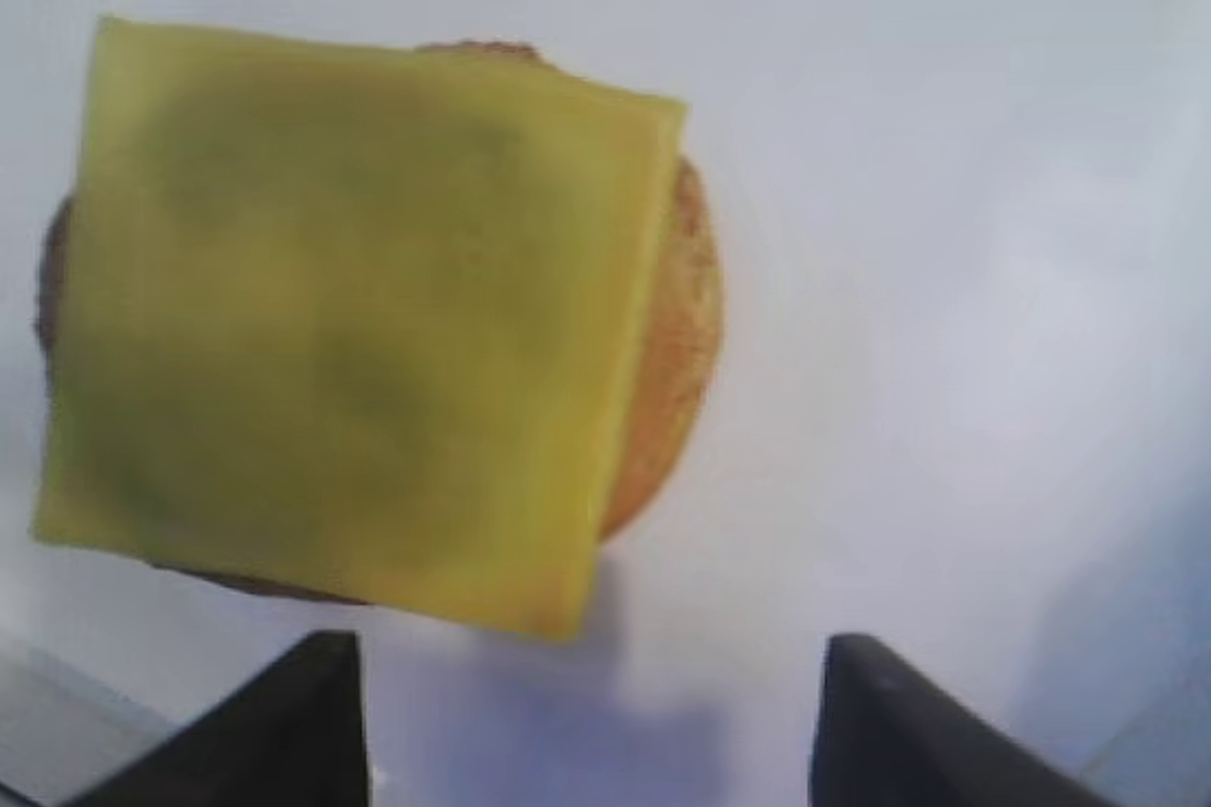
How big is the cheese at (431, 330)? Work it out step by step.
Physical size: about 9.0 cm
Opposite edges: (67, 260), (635, 370)
Size in the image = sqrt((635 - 67)^2 + (370 - 260)^2) = 579 px
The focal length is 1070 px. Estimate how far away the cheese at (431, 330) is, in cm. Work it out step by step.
Distance = focal length * physical size / size in the image = 1070 * 9.0 / 579 = 16.6 cm
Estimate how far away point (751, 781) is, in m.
0.203
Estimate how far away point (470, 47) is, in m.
0.182
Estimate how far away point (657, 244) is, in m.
0.160
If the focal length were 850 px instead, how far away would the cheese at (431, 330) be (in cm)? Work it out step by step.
Distance = focal length * physical size / size in the image = 850 * 9.0 / 579 = 13.2 cm
